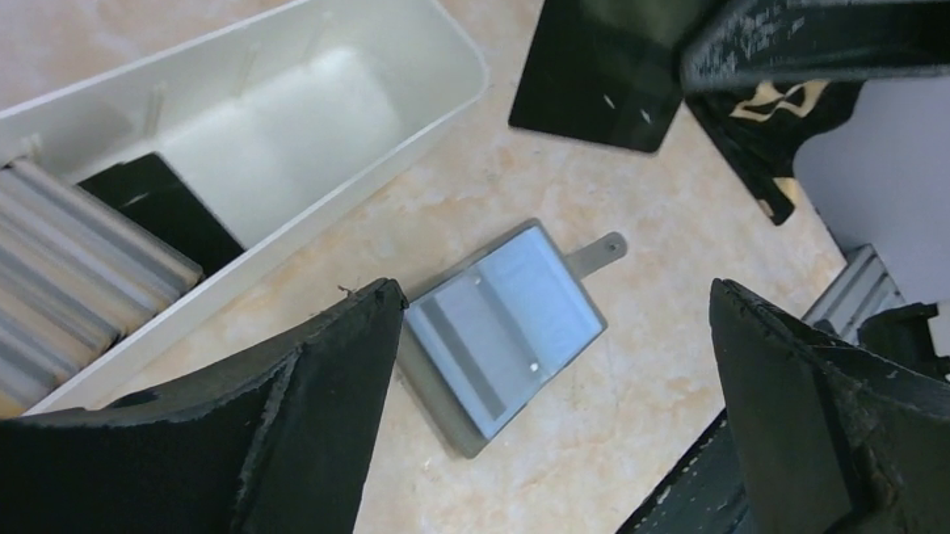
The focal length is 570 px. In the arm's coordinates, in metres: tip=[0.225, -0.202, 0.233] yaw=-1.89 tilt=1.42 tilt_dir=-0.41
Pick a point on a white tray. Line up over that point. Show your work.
White tray: pixel (295, 106)
Going straight down, the gripper lands at: (338, 425)
Error right in the picture ≈ -0.067 m
Error up in the picture ≈ 0.192 m
Picture right, in the arm's axes = (cos(yaw), sin(yaw)) = (cos(-1.89), sin(-1.89)) = (-0.314, -0.949)
Picture up, in the arm's axes = (-sin(yaw), cos(yaw)) = (0.949, -0.314)
Move = error right × picture right + error up × picture up = -0.067 × (-0.314, -0.949) + 0.192 × (0.949, -0.314) = (0.203, 0.003) m
Goal = tip + move = (0.225, -0.202) + (0.203, 0.003) = (0.428, -0.199) m
Distance to move = √(0.203² + 0.003²) = 0.203 m
Already lined up (within 0.02 m)? 0.203 ≥ 0.02, so no
